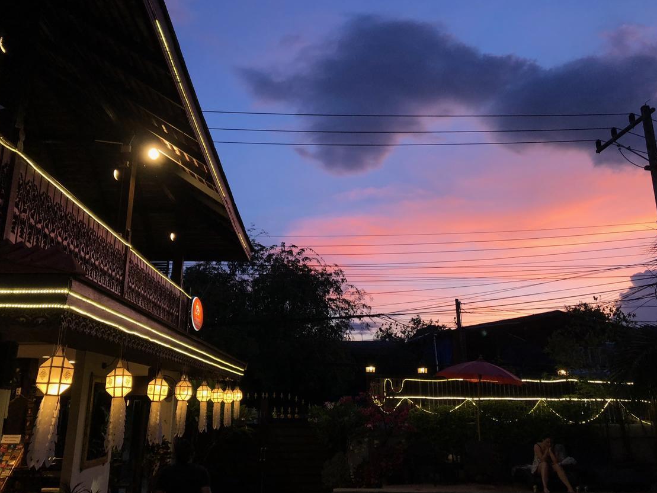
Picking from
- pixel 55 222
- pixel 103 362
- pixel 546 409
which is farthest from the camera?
pixel 546 409

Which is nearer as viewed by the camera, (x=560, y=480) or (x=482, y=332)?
(x=560, y=480)

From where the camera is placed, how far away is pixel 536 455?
12617mm

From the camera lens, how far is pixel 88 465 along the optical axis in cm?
959

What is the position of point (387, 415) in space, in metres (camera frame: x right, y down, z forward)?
(1.47, 4.26, 14.22)

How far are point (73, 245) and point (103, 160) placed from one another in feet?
18.6

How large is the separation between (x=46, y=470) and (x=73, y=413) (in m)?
2.36

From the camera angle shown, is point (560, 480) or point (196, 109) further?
point (560, 480)

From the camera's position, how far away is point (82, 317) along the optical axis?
17.4 feet

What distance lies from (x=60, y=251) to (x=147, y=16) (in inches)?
116

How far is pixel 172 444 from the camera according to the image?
14.7 m

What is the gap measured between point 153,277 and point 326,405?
7.66m

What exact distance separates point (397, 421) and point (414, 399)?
196 centimetres

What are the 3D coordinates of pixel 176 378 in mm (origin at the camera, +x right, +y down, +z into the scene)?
(-4200, 3664, 15522)

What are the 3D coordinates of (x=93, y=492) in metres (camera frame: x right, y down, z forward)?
(-4.22, 4.41, 10.05)

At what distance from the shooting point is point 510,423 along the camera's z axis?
50.9 feet

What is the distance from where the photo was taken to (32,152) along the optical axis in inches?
451

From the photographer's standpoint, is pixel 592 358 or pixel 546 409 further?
pixel 592 358

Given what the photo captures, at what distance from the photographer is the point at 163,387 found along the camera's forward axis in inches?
353

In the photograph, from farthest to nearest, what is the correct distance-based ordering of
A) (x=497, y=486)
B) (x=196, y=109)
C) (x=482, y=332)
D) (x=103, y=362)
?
(x=482, y=332) > (x=497, y=486) > (x=103, y=362) > (x=196, y=109)

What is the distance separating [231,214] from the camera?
499 inches

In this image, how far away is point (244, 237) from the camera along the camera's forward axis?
14.8 meters

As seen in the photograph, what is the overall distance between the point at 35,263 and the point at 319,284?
23.3 meters
